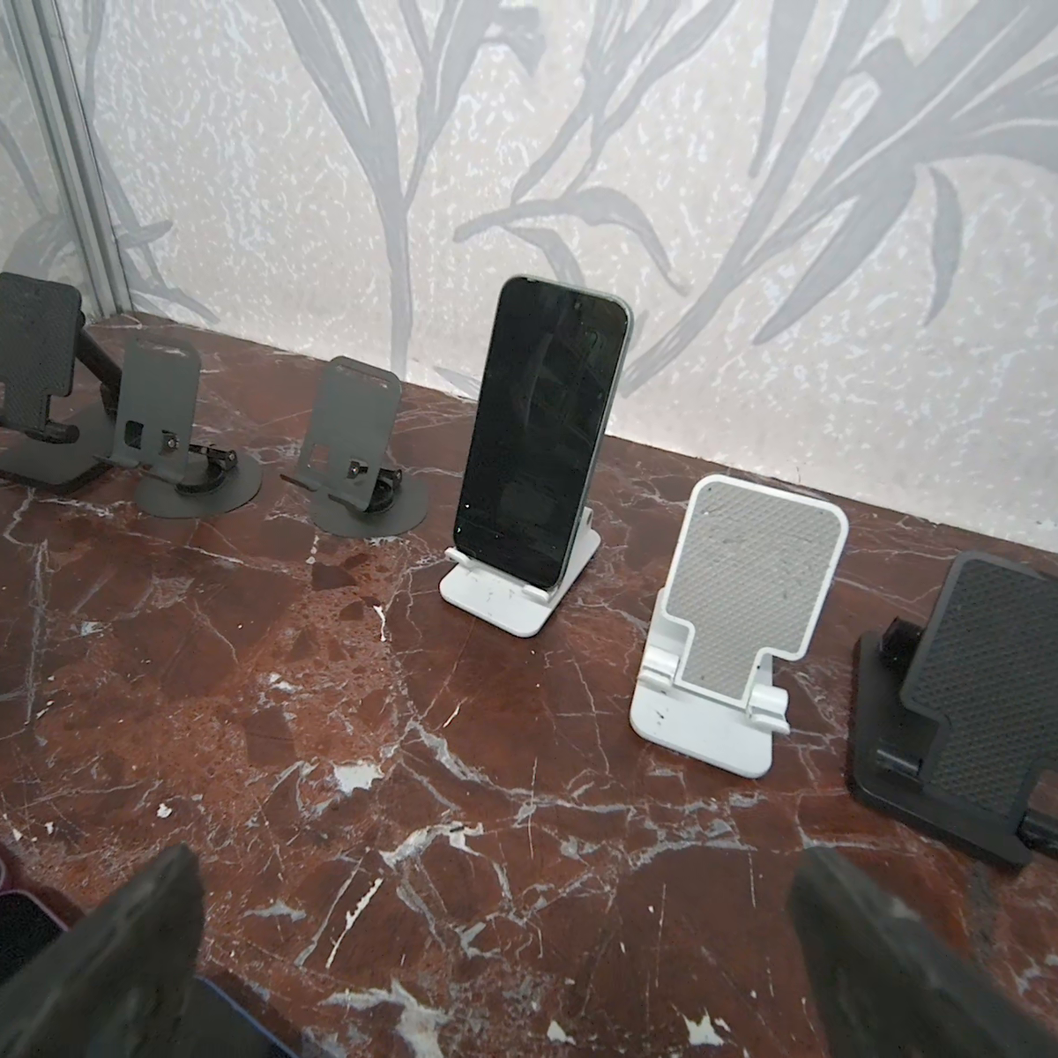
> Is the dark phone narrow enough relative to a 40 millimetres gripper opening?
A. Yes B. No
B. No
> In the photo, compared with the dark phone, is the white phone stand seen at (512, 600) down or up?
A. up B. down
B. down
